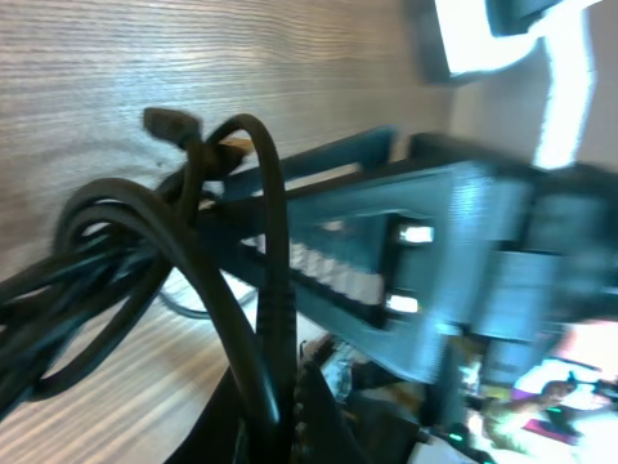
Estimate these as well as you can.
If you measured straight from the spot at pixel (111, 139) to the spot at pixel (52, 66) with a ruler, what would you get (centimeters)?
Just about 4.9 cm.
Estimate the true distance between the spot at pixel (455, 270) and the spot at pixel (444, 57). [centimeters]
I get 7.1 cm.
Calculate the distance from the spot at pixel (403, 241) to the spot at pixel (146, 107). [centimeters]
Roughly 19.8 cm in a straight line.
